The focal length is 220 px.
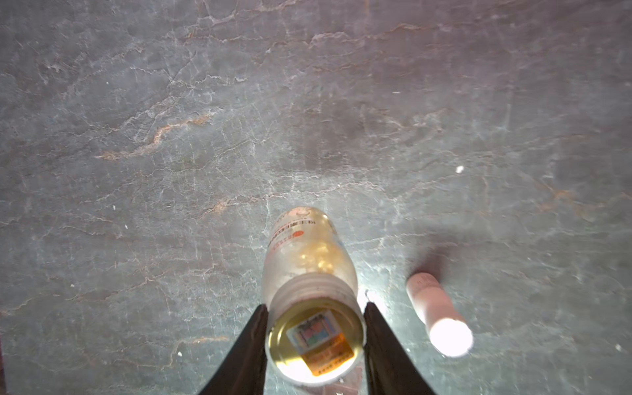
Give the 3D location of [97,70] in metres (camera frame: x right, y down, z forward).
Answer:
(-0.272, -0.144, 0.280)

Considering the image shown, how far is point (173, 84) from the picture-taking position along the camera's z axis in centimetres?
26.6

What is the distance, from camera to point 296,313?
0.268 feet

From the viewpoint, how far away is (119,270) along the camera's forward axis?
31.3cm

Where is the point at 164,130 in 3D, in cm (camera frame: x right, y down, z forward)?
(-18.3, -7.1, 27.6)

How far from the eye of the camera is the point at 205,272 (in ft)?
0.956

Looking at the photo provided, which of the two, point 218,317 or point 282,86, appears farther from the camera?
point 218,317

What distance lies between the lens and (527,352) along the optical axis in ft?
0.789

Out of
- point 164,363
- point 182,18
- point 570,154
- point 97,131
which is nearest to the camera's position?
point 570,154

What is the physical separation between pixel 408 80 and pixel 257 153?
178 millimetres

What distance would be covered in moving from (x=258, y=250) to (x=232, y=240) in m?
0.036

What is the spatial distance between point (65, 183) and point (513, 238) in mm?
560

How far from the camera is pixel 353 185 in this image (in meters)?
0.248

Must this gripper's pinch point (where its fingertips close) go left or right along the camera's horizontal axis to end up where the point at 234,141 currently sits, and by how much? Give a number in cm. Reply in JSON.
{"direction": "left", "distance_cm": 9.1}

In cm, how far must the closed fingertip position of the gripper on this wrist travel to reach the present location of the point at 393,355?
3.8

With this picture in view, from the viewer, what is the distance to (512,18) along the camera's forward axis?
206 millimetres

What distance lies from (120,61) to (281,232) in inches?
12.28

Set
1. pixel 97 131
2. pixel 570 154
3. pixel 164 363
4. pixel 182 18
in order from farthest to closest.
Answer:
1. pixel 164 363
2. pixel 97 131
3. pixel 182 18
4. pixel 570 154

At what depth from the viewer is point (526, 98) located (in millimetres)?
212

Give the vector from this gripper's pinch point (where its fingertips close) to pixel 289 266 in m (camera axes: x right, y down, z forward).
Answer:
(-0.010, -0.018, 0.009)

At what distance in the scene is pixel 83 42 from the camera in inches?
10.95

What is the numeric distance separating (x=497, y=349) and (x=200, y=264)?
14.26 inches

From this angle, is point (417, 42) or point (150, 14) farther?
point (150, 14)

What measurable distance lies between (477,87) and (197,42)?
11.93 inches

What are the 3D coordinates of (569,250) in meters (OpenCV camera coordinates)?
(0.257, 0.055, 0.222)

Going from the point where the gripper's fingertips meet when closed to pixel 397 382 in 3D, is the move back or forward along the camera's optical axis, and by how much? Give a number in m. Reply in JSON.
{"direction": "back", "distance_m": 0.036}

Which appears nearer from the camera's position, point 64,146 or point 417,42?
point 417,42
